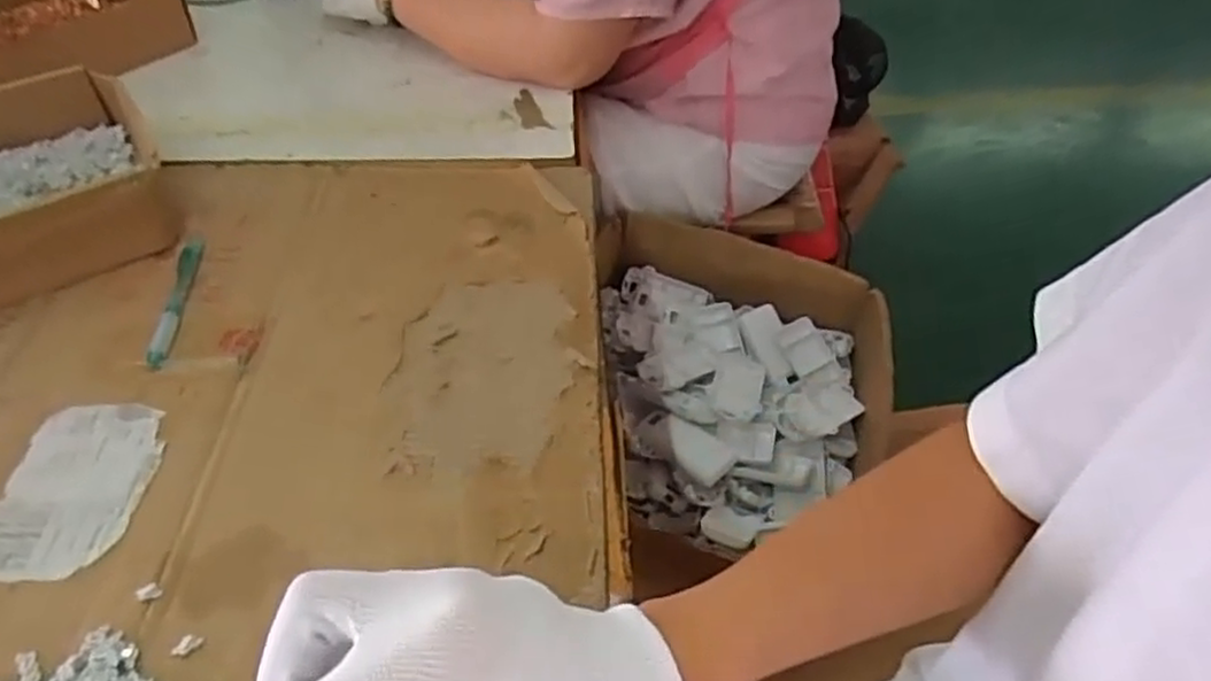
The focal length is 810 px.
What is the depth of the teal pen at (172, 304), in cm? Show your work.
Edge pixels: (197, 237), (152, 368)
Physical size across the line of sight ≈ 10.0 cm
Apparent size = √((197 − 152)² + (368 − 237)²) = 139 px
Distance = focal length × physical size ÷ apparent size = 810 × 10.0 ÷ 139 = 58.3 cm
